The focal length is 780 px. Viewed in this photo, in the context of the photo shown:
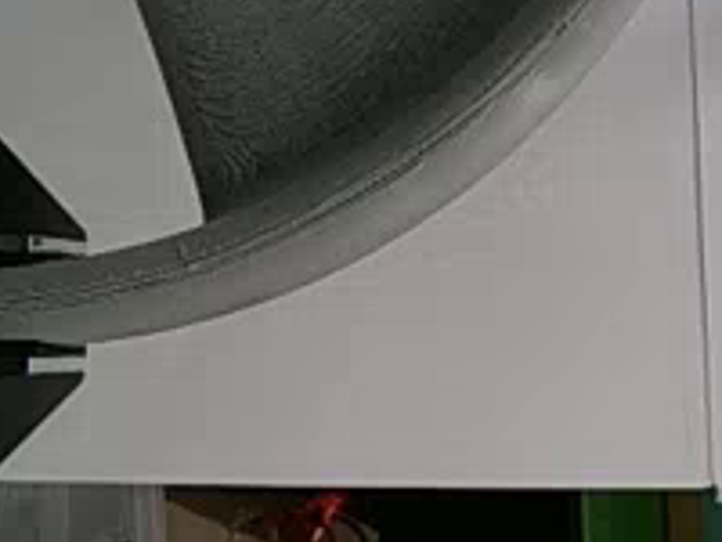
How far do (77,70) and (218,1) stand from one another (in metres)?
0.40

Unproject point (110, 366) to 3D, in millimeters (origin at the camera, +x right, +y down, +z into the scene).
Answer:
(-160, 62, 503)

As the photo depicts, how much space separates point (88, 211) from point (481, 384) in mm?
274

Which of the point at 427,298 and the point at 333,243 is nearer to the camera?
the point at 333,243

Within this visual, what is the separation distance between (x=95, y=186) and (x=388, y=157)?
1.394 feet

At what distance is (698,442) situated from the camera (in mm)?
418

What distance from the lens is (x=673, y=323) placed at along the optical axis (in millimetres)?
424

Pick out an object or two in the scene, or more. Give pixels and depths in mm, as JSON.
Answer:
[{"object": "grey wheel", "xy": [442, 175], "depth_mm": 127}]

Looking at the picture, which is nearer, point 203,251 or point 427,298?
point 203,251

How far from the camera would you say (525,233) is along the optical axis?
1.459ft

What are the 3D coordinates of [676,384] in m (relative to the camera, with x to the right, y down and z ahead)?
(0.175, 0.063, 0.422)

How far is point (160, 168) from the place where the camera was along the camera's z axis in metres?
0.50

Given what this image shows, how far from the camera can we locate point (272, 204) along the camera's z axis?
128 mm

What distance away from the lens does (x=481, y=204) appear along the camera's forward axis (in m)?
0.45

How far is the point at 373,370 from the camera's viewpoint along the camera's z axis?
1.516 feet

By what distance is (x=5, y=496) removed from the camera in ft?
2.81

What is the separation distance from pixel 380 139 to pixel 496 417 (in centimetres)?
34.3

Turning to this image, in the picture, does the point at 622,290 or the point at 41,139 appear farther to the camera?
the point at 41,139
